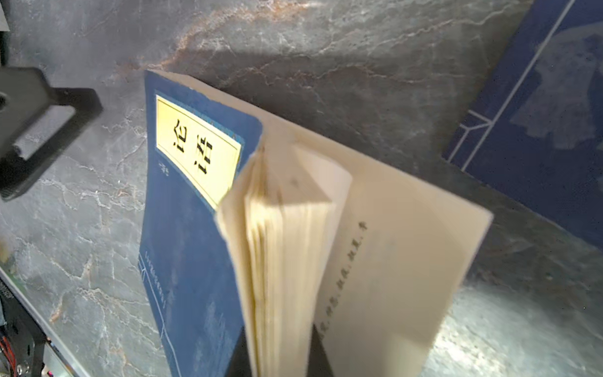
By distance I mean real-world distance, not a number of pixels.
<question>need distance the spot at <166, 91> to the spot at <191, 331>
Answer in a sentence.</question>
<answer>A straight line from the spot at <166, 91> to the spot at <191, 331> would be 4.6 inches long.</answer>
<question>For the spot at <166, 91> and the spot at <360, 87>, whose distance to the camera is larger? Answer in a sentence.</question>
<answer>Of the spot at <166, 91> and the spot at <360, 87>, the more distant from the viewpoint is the spot at <166, 91>.</answer>
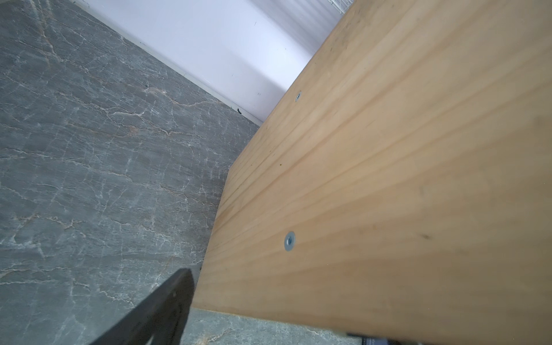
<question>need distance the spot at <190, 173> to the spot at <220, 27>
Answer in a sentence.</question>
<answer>A straight line from the spot at <190, 173> to the spot at <220, 27> would be 9.7 inches long.</answer>
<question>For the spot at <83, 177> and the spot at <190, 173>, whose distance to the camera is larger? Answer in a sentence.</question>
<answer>Of the spot at <83, 177> and the spot at <190, 173>, the more distant from the viewpoint is the spot at <190, 173>.</answer>
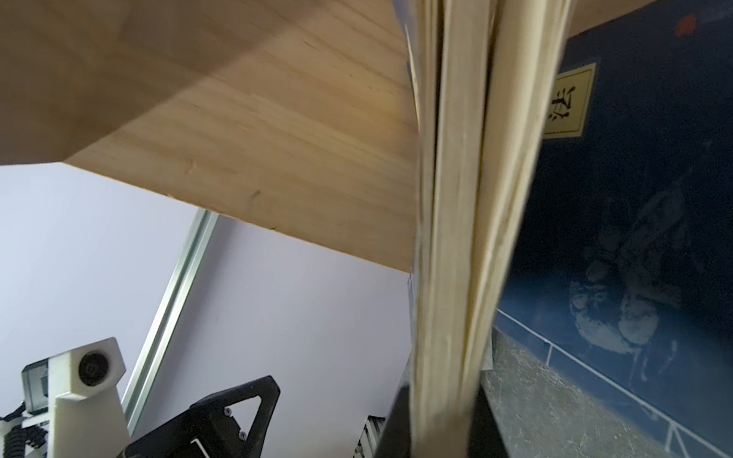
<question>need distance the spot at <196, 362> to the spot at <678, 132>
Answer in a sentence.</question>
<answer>A straight line from the spot at <196, 362> to the spot at <678, 132> would be 29.0 inches long.</answer>
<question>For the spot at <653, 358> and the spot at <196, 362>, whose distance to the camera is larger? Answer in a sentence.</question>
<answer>Of the spot at <653, 358> and the spot at <196, 362>, the more distant from the viewpoint is the spot at <196, 362>.</answer>
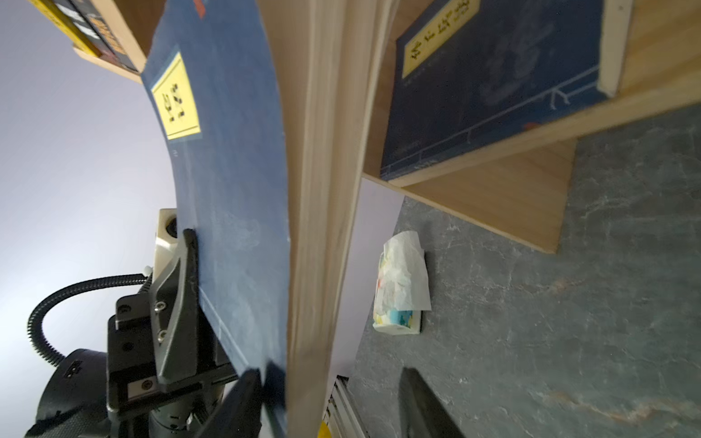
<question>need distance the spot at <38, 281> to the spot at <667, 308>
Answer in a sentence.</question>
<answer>A straight line from the spot at <38, 281> to the spot at <667, 308> would be 36.7 inches long.</answer>
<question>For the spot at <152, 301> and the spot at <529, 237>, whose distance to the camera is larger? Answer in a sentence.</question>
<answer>Of the spot at <152, 301> and the spot at <529, 237>, the more distant from the viewpoint is the spot at <529, 237>.</answer>
